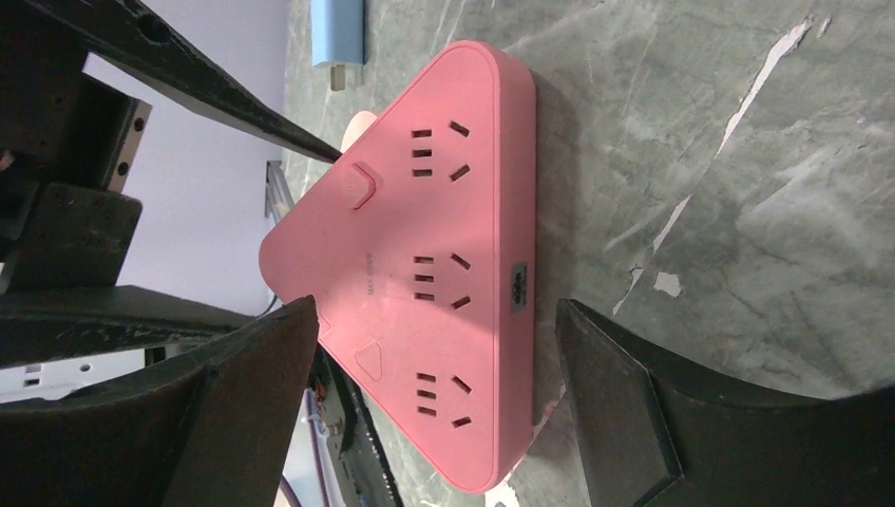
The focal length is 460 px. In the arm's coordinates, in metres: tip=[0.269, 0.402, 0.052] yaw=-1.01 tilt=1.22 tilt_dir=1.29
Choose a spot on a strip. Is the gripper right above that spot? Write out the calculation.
Strip: pixel (422, 264)
Spot straight below the gripper: (450, 307)
Error right in the image ≈ -0.009 m
Error up in the image ≈ 0.014 m
Image right, in the arm's axes = (cos(yaw), sin(yaw)) = (cos(-1.01), sin(-1.01)) = (0.532, -0.847)
Image up, in the arm's axes = (-sin(yaw), cos(yaw)) = (0.847, 0.532)
Move = error right * image right + error up * image up = -0.009 * (0.532, -0.847) + 0.014 * (0.847, 0.532) = (0.007, 0.015) m
New position = tip + move = (0.269, 0.402) + (0.007, 0.015) = (0.276, 0.417) m
Distance to move = sqrt(0.007^2 + 0.015^2) = 0.017 m
Lined up (within 0.02 m)? 0.017 < 0.02, so yes
